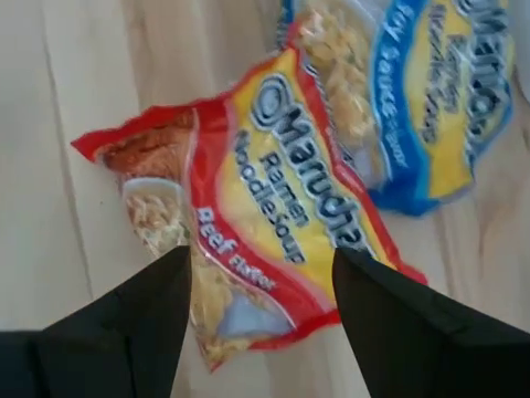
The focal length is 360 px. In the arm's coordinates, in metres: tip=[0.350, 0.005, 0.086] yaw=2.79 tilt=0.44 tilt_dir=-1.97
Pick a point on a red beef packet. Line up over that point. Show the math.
Red beef packet: pixel (248, 237)
Spot straight below the gripper: (251, 252)
Gap right in the image ≈ -0.001 m
Gap up in the image ≈ 0.007 m
Image right, in the arm's axes = (cos(yaw), sin(yaw)) = (cos(2.79), sin(2.79)) = (-0.939, 0.344)
Image up, in the arm's axes = (-sin(yaw), cos(yaw)) = (-0.344, -0.939)
Move = gap right × image right + gap up × image up = -0.001 × (-0.939, 0.344) + 0.007 × (-0.344, -0.939) = (-0.001, -0.007) m
Target = tip + move = (0.350, 0.005) + (-0.001, -0.007) = (0.349, -0.002) m
Length of the move = √((-0.001)² + (-0.007)²) = 0.007 m
Lined up already (within 0.02 m)? 0.007 < 0.02, so yes
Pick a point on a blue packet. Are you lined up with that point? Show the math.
Blue packet: pixel (414, 101)
Spot straight below the gripper: (251, 252)
Gap right in the image ≈ 0.079 m
Gap up in the image ≈ 0.073 m
Image right, in the arm's axes = (cos(yaw), sin(yaw)) = (cos(2.79), sin(2.79)) = (-0.939, 0.344)
Image up, in the arm's axes = (-sin(yaw), cos(yaw)) = (-0.344, -0.939)
Move = gap right × image right + gap up × image up = 0.079 × (-0.939, 0.344) + 0.073 × (-0.344, -0.939) = (-0.099, -0.041) m
Target = tip + move = (0.350, 0.005) + (-0.099, -0.041) = (0.251, -0.036) m
Length of the move = √((-0.099)² + (-0.041)²) = 0.107 m
Lined up (within 0.02 m)? 0.107 ≥ 0.02, so no
